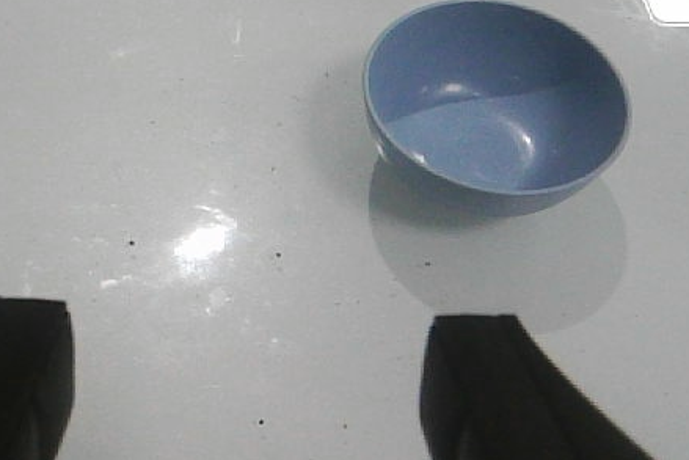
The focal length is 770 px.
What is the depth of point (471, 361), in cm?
9.9
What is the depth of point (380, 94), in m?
0.431
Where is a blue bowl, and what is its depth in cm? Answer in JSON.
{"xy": [498, 110], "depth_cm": 45.2}
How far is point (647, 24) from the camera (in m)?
0.502
